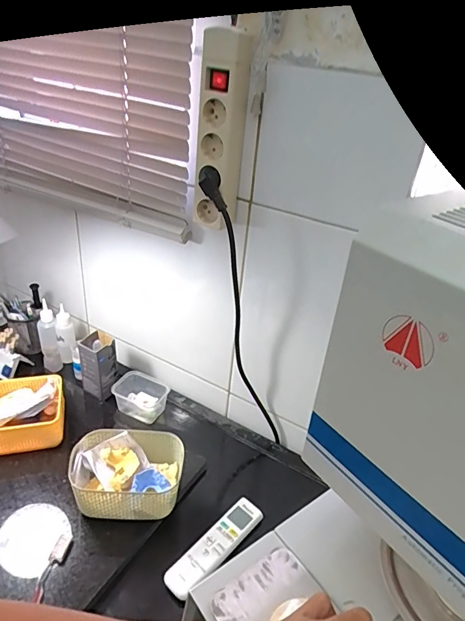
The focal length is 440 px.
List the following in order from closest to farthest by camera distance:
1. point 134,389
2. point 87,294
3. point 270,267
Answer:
point 270,267, point 134,389, point 87,294

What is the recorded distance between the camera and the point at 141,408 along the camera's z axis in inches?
35.80

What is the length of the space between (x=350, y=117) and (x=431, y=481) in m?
0.448

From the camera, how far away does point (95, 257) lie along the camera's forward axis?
96.5 centimetres

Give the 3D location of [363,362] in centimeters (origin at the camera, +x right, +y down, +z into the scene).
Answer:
(9.7, 3.9, 32.4)

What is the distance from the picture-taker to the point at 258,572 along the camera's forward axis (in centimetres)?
43.4

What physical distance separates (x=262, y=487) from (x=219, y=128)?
71.1 centimetres

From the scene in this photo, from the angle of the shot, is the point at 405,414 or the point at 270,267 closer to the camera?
the point at 405,414

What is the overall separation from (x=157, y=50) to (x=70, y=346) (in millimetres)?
628

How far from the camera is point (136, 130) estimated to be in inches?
29.46

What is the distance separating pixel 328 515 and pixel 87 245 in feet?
2.368

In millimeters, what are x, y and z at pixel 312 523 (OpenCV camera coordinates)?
(92, 243, 499)

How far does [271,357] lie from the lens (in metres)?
0.800

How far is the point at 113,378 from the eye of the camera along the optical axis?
93.5 centimetres

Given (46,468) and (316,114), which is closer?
(316,114)

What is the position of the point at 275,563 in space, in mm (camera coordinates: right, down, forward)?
(43, 256, 442)

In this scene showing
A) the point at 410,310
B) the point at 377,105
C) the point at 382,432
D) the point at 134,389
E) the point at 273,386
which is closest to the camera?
the point at 410,310

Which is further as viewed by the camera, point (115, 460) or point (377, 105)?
point (115, 460)

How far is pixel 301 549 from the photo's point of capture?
47.6 cm

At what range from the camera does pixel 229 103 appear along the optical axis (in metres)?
0.593

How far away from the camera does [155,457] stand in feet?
2.477

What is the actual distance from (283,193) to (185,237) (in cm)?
19.9

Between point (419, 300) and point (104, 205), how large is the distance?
2.238ft
